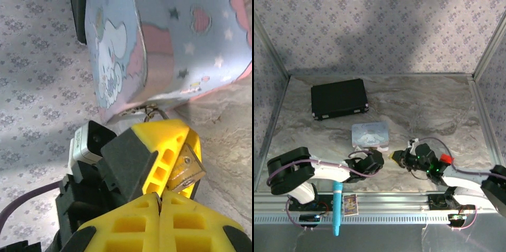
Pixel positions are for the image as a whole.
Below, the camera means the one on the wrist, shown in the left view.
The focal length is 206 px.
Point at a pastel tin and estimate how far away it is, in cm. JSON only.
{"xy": [188, 47], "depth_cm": 10.4}
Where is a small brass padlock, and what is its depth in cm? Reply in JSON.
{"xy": [186, 168], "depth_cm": 14.1}
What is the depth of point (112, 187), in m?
0.145
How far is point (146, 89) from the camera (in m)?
0.107
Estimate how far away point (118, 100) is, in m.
0.150
